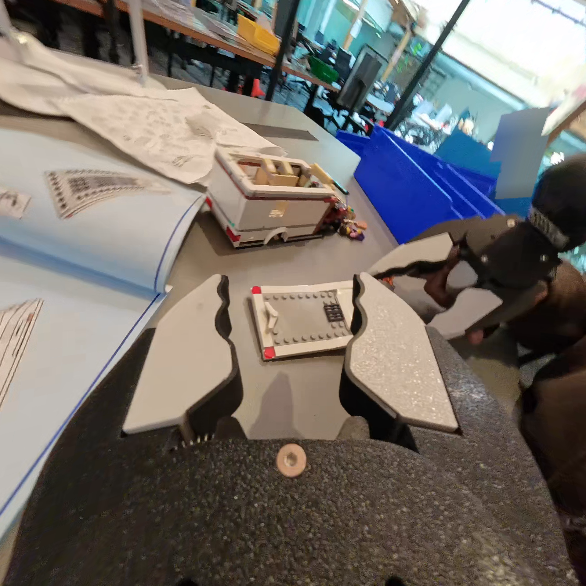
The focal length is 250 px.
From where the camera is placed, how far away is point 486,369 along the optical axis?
301 millimetres

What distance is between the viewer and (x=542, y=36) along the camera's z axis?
3.93 m

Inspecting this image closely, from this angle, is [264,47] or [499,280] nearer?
[499,280]

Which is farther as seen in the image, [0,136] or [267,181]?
[267,181]

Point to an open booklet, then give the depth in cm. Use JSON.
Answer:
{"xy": [79, 222], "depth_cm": 14.8}

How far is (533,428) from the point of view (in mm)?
258

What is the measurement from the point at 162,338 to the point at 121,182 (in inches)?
6.41

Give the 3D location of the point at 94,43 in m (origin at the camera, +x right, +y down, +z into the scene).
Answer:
(-1.076, -1.352, 1.334)

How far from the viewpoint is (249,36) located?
1.87 meters

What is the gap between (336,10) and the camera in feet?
16.27

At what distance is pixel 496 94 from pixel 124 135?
21.836 ft

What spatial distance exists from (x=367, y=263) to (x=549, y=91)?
21.556ft

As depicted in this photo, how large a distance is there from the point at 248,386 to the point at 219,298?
3.56 inches

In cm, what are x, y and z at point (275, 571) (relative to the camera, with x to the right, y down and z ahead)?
(-0.3, 4.2, 3.7)

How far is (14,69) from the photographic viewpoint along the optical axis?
270 mm

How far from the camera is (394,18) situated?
473.3cm

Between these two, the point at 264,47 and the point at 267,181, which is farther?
the point at 264,47

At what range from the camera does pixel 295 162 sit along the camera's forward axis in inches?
10.98
